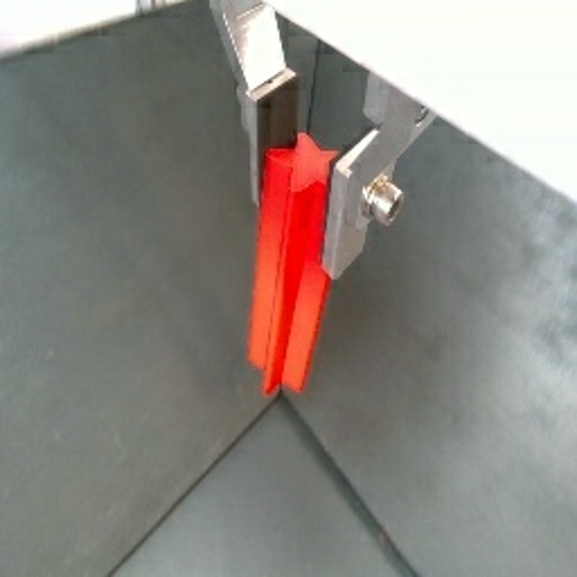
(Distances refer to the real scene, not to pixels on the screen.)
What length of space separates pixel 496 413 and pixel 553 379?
0.030 meters

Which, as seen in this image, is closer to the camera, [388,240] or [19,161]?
[19,161]

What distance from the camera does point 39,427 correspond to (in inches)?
7.26

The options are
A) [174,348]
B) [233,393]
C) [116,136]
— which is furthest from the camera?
[233,393]

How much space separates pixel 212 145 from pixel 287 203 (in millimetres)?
111

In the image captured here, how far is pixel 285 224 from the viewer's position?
0.487 feet

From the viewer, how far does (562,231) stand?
0.189 metres

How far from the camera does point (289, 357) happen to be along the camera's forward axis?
0.640ft

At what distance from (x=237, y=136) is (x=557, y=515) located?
247 mm

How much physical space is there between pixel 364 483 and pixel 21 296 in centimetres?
21.4

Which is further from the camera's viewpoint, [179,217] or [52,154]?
[179,217]

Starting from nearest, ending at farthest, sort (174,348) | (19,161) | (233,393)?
(19,161) → (174,348) → (233,393)

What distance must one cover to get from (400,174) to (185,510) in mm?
218

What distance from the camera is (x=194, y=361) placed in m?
0.229

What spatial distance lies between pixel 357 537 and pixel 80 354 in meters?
0.188

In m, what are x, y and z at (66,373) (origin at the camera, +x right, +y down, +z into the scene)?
(-0.117, 0.033, 0.190)

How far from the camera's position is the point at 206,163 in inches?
9.07

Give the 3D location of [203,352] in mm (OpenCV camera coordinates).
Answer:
(-51, 30, 232)

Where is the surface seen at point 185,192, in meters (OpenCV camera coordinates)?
(-0.061, -0.047, 0.224)

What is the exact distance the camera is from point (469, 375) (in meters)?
0.204

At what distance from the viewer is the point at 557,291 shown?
0.616ft

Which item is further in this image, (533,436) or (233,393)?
(233,393)

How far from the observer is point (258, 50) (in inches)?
4.97
